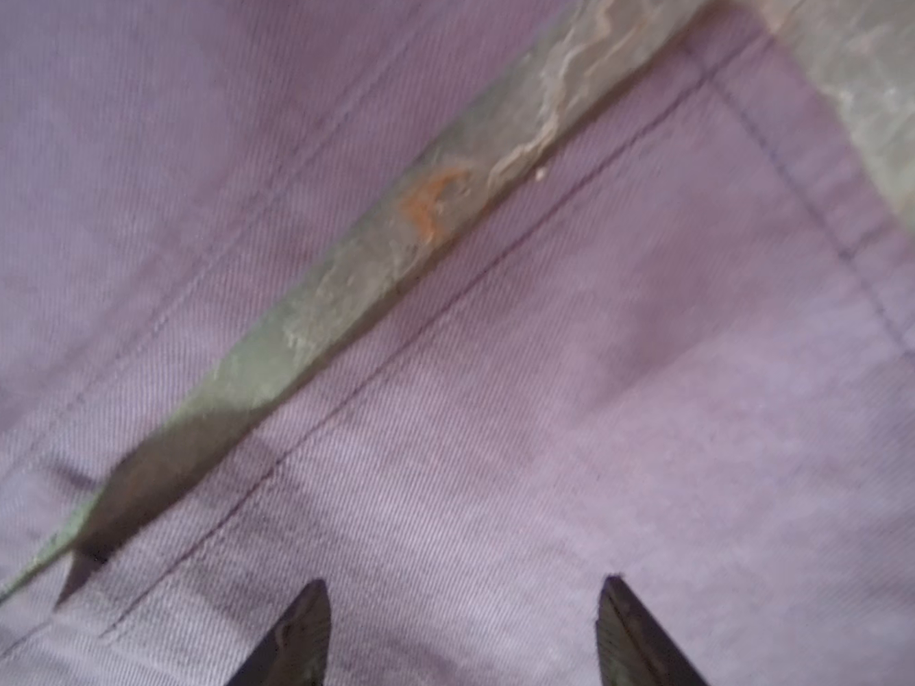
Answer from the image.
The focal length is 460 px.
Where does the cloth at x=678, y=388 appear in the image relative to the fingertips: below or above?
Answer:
above
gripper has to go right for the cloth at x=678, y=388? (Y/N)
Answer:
Y
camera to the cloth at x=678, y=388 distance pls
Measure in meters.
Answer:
0.122 meters
